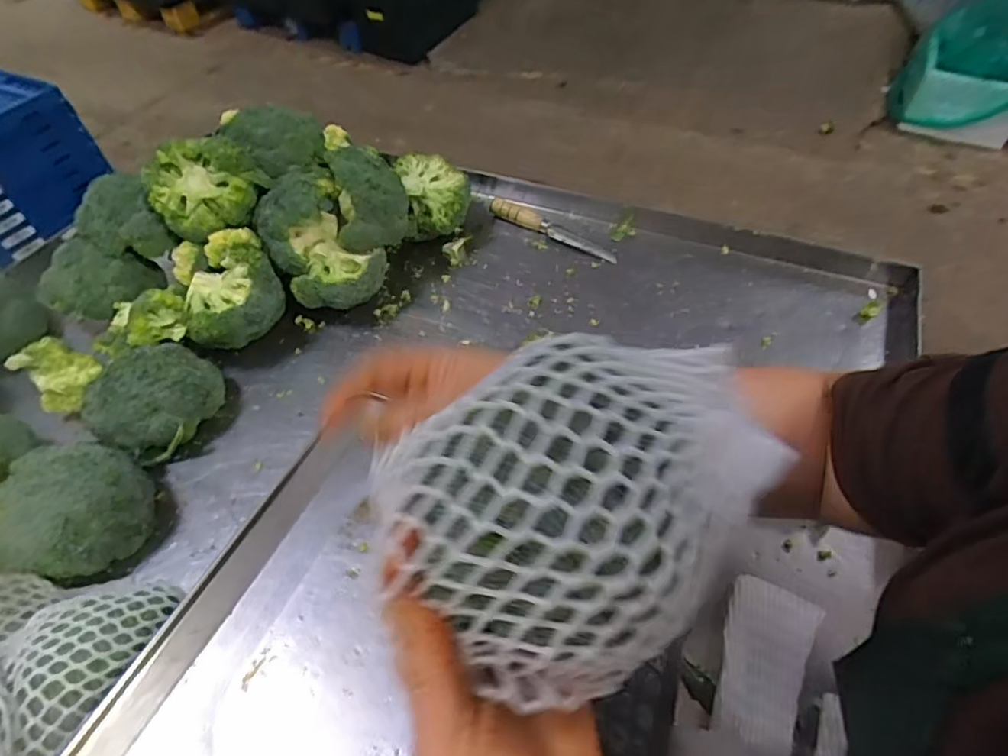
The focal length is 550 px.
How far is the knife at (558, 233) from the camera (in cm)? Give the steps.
Opposite edges: (489, 204), (614, 254)
Physical size across the view: about 19.2 cm
Apparent size = sqrt((614 - 489)^2 + (254 - 204)^2) = 135 px
Distance = focal length * physical size / apparent size = 550 * 19.2 / 135 = 78.2 cm
